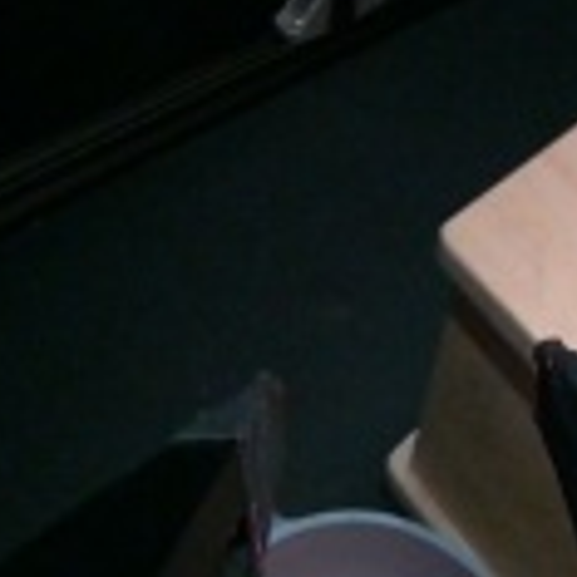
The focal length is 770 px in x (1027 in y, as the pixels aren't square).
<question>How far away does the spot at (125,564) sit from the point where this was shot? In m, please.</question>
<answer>0.087</answer>
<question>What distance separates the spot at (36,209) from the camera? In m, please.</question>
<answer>0.499</answer>
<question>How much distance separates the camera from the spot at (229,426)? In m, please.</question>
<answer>0.121</answer>
